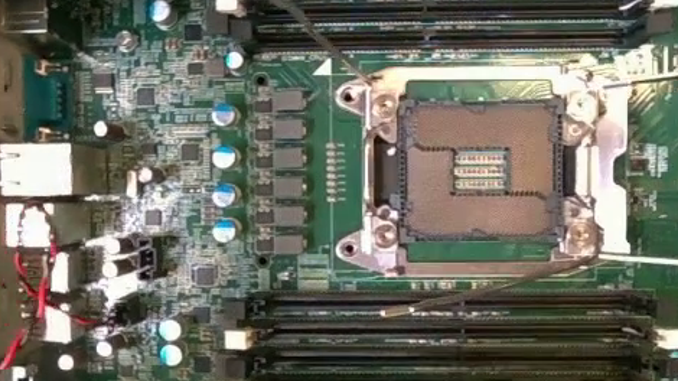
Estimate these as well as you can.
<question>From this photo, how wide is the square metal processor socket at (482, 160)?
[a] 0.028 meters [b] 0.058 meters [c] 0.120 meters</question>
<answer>b</answer>
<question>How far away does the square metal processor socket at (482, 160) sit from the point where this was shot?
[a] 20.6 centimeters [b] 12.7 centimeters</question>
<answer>a</answer>
